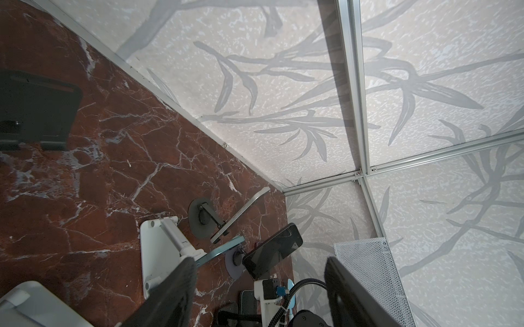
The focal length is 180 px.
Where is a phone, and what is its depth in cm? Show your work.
Pixel: (284, 242)
Endpoints: (247, 270), (299, 232)
Span in the image = √((299 - 247)² + (270 - 232)²) = 64 px
Actual span ≈ 14.6 cm
Depth = focal length × actual span / span in the image = 180 × 14.6 / 64 = 41.1 cm
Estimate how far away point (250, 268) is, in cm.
42.3
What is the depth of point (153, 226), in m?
0.290
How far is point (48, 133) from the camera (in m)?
0.211
